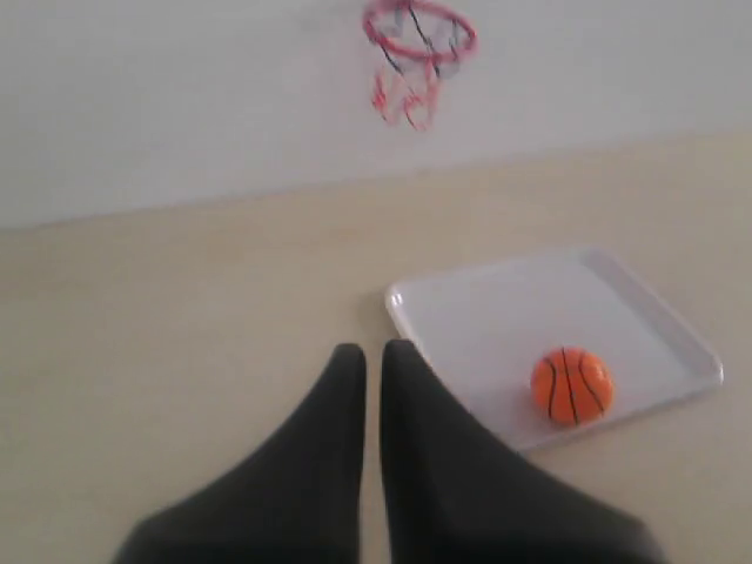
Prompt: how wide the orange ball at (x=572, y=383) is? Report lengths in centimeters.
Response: about 6.0cm

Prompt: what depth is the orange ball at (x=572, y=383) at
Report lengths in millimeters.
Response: about 432mm

